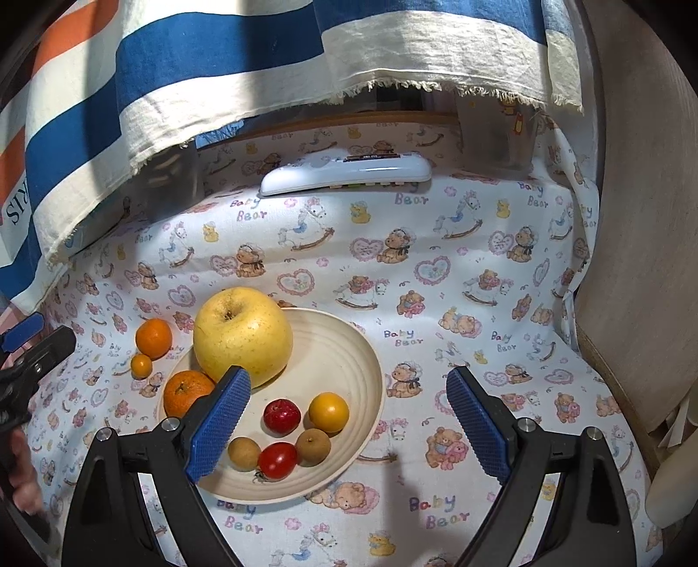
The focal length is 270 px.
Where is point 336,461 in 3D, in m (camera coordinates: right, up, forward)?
(-0.008, -0.110, 0.152)

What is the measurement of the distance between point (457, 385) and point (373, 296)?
0.581ft

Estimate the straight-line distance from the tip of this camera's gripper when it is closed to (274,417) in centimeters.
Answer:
8.5

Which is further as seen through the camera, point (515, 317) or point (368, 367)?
point (515, 317)

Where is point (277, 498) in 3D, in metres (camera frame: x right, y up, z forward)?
(-0.041, -0.118, 0.118)

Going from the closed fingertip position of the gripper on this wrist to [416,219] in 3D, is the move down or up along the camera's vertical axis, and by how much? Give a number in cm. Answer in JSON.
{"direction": "up", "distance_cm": 9.9}

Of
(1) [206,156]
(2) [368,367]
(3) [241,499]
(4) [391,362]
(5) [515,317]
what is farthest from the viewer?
(1) [206,156]

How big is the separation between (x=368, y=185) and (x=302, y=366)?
6.52 inches

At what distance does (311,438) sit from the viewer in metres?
0.155

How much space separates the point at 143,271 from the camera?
23.2 centimetres

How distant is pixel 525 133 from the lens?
6.84 inches

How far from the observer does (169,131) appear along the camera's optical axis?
12.5cm

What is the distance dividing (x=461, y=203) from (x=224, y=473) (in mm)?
285

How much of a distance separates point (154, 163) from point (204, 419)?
262 millimetres

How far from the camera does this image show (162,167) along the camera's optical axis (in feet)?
0.662

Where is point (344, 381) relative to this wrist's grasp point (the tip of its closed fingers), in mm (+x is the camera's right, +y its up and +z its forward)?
(-5, -37, 89)

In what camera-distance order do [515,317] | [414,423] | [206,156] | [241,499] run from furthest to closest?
1. [206,156]
2. [515,317]
3. [414,423]
4. [241,499]

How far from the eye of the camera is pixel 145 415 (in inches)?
7.52

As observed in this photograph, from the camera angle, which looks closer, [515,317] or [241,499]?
[241,499]

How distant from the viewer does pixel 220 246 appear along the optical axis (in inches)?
8.61

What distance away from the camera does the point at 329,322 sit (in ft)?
0.847

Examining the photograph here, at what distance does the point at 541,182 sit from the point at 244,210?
0.289 m

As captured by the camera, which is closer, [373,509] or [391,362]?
[373,509]

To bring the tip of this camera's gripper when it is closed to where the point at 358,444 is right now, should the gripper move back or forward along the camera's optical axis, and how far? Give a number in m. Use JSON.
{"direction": "forward", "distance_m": 0.022}

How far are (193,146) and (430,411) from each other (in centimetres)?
34.8

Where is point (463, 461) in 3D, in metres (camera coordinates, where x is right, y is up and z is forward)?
(0.079, -0.116, 0.147)

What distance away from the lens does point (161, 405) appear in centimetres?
17.5
